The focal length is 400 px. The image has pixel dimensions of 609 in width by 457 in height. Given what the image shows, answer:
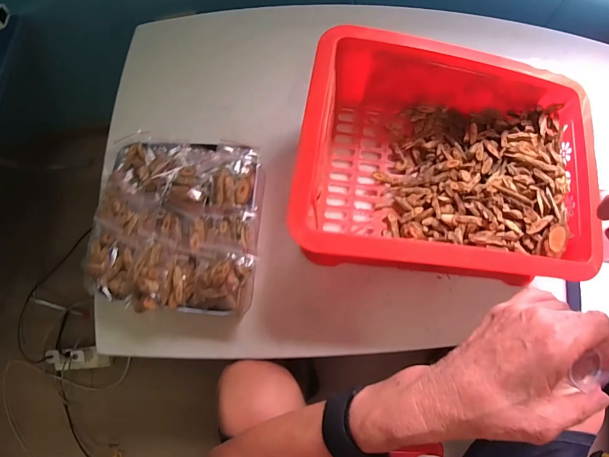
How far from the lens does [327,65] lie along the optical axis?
34.3 centimetres

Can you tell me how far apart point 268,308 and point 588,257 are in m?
0.339

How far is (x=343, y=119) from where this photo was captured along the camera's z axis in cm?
47.3

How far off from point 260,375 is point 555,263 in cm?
32.2

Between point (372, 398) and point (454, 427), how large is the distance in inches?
2.29

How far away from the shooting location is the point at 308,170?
32.4 cm

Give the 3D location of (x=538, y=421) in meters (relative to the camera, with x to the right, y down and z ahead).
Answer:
(0.125, 0.107, 0.169)

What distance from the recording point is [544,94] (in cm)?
36.6

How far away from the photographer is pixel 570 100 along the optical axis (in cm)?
34.5

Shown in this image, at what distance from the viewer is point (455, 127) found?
16.99 inches

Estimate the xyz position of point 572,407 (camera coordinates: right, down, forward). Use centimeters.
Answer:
(15.2, 10.4, 17.2)

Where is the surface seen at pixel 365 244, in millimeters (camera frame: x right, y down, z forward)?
(49, 13, 313)

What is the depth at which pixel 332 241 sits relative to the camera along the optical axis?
314mm

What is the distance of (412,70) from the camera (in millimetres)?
383

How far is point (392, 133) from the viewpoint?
17.52 inches
